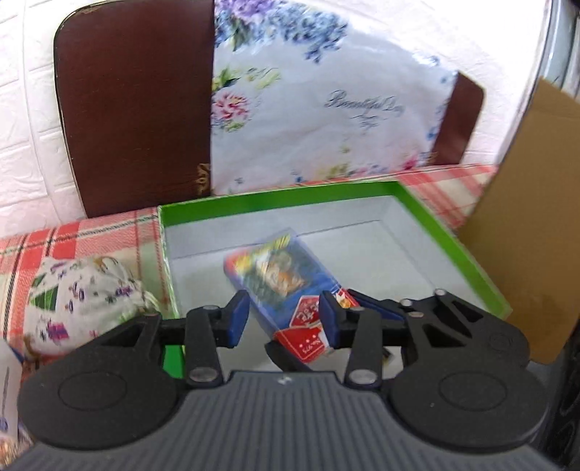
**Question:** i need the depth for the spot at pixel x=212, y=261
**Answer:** 0.253 m.

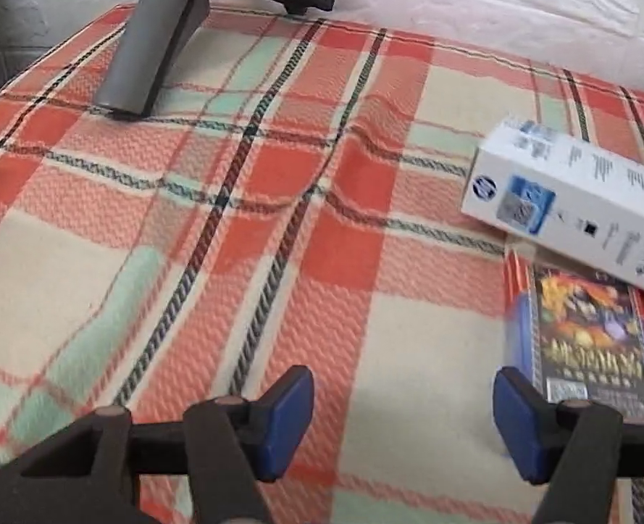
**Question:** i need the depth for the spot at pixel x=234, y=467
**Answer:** 0.078 m.

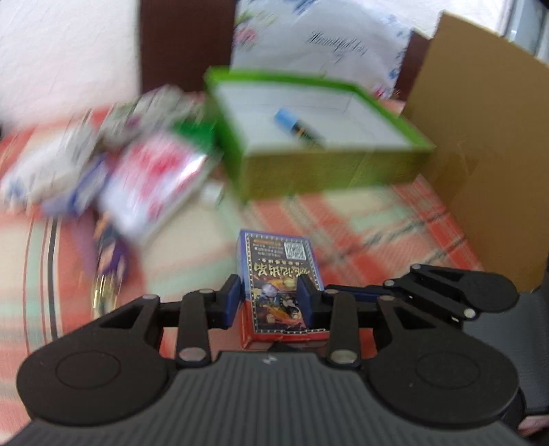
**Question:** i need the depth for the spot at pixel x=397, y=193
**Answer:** 0.302 m.

